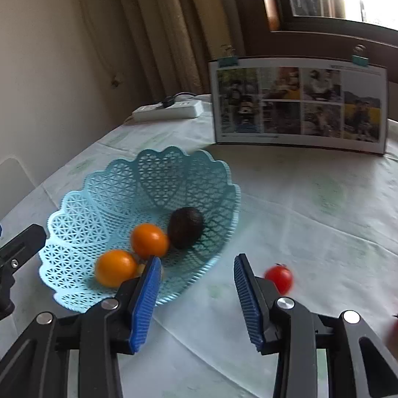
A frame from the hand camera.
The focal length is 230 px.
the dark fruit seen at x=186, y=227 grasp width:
36 mm
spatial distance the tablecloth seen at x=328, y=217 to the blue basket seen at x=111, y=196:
266 mm
